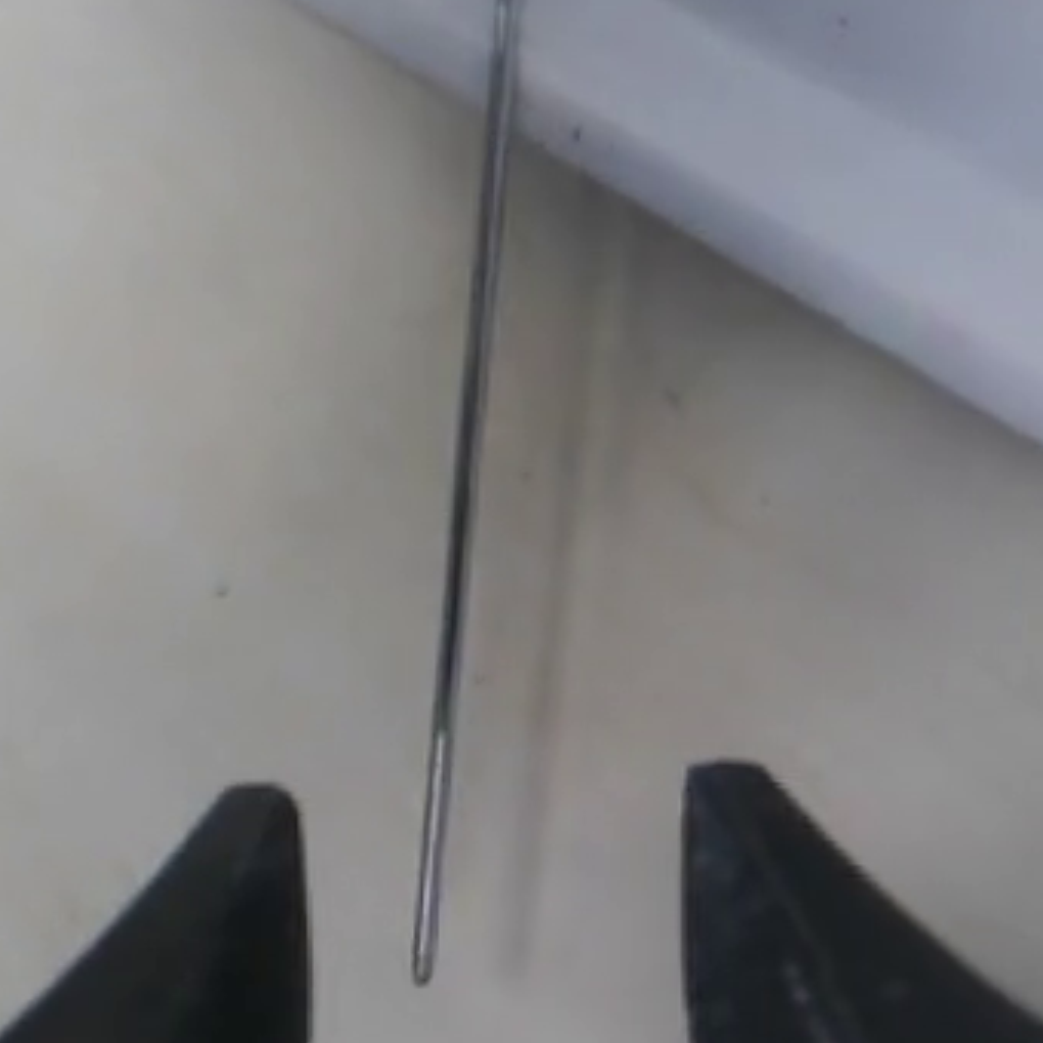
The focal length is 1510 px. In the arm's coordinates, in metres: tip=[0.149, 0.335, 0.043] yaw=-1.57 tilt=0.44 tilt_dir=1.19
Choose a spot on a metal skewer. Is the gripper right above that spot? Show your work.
Metal skewer: pixel (486, 283)
Where the gripper would land: (658, 724)
Offset right in the image ≈ -0.022 m
Offset up in the image ≈ 0.046 m
Image right, in the arm's axes = (cos(yaw), sin(yaw)) = (cos(-1.57), sin(-1.57)) = (0.001, -1.000)
Image up, in the arm's axes = (-sin(yaw), cos(yaw)) = (1.000, 0.001)
Move = offset right · image right + offset up · image up = -0.022 · (0.001, -1.000) + 0.046 · (1.000, 0.001) = (0.046, 0.022) m
New position = tip + move = (0.149, 0.335) + (0.046, 0.022) = (0.195, 0.357) m
Length of the move = √(0.046² + 0.022²) = 0.051 m
Lined up (within 0.02 m)? 0.051 ≥ 0.02, so no
